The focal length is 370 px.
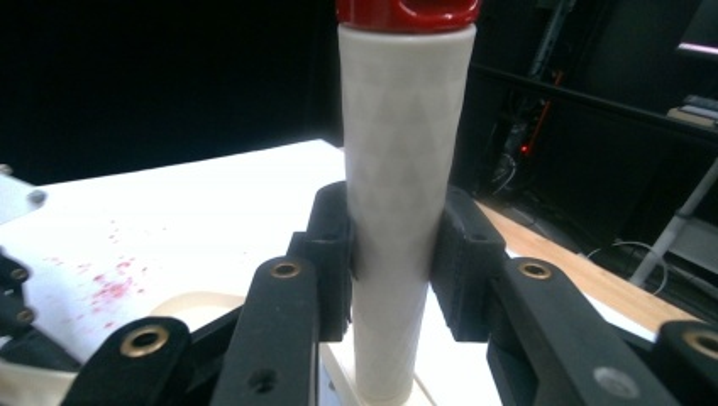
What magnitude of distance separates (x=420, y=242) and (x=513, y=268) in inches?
0.85

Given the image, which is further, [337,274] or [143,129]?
[143,129]

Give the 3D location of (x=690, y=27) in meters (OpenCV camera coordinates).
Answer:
(1.038, -0.548, 1.149)

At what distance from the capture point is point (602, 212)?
1.532m

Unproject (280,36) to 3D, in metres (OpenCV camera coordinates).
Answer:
(-0.245, -0.523, 1.152)

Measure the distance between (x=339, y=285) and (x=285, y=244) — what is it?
0.268 m

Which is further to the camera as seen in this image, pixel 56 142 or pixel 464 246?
pixel 56 142

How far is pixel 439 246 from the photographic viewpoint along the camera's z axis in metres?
0.090

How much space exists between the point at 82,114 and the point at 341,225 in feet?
3.459

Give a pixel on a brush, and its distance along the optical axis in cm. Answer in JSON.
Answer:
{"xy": [402, 203], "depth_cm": 7.9}

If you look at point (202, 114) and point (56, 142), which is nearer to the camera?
point (56, 142)

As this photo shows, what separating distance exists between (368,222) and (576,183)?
1829mm

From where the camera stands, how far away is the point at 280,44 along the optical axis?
116.5cm

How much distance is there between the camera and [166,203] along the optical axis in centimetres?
36.5

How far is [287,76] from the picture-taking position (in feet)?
4.033

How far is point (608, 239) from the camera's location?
4.988 ft

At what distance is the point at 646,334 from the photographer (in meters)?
0.306

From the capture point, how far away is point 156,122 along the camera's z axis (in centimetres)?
100.2
